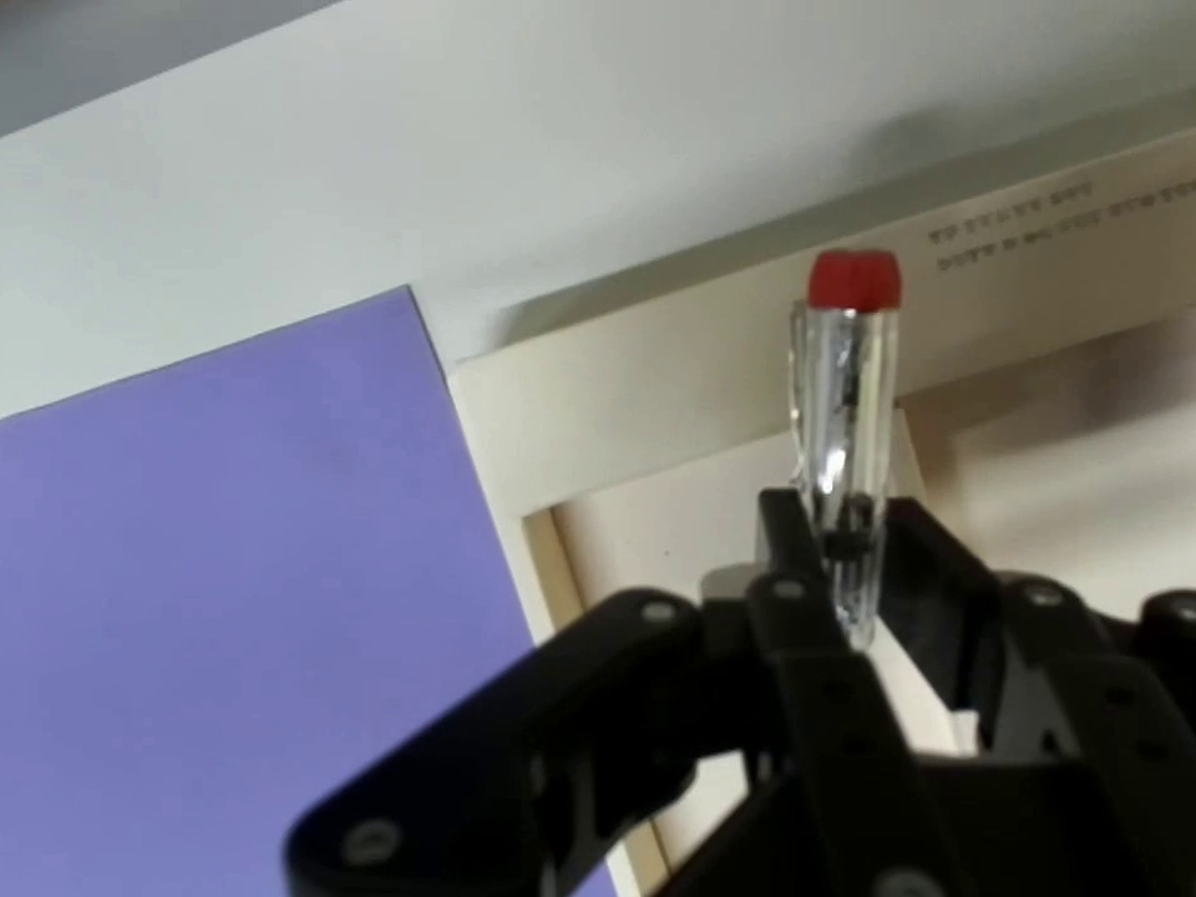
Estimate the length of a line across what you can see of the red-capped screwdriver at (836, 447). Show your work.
Physical size ≈ 1.6 cm
Edges: (796, 445), (890, 451)
Size in the image = sqrt((890 - 796)^2 + (451 - 445)^2) = 94 px
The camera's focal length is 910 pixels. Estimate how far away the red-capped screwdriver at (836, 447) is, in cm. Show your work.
Distance from the camera = focal length * physical size / size in the image = 910 * 1.6 / 94 = 15.5 cm
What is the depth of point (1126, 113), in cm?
21.1
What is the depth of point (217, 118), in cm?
21.6
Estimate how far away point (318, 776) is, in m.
0.241
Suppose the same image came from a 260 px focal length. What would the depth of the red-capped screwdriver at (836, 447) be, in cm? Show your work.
Distance from the camera = focal length * physical size / size in the image = 260 * 1.6 / 94 = 4.4 cm
